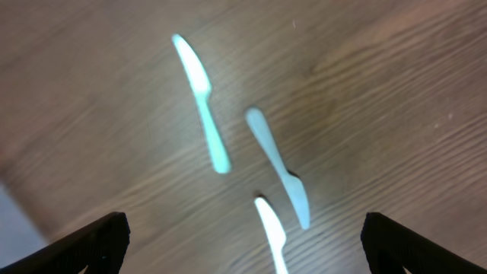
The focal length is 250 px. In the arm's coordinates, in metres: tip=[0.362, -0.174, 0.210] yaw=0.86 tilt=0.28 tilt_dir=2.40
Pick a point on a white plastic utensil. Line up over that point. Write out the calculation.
White plastic utensil: pixel (198, 79)
Going straight down, the gripper lands at: (240, 138)
Gap right in the image ≈ -0.051 m
Gap up in the image ≈ 0.072 m
Image right, in the arm's axes = (cos(yaw), sin(yaw)) = (cos(0.86), sin(0.86)) = (0.652, 0.758)
Image up, in the arm's axes = (-sin(yaw), cos(yaw)) = (-0.758, 0.652)
Move = gap right · image right + gap up · image up = -0.051 · (0.652, 0.758) + 0.072 · (-0.758, 0.652) = (-0.088, 0.008) m
New position = tip + move = (0.362, -0.174) + (-0.088, 0.008) = (0.274, -0.166) m
Distance to move = √((-0.088)² + 0.008²) = 0.088 m
Lined up before moving (within 0.02 m)? 0.088 ≥ 0.02, so no
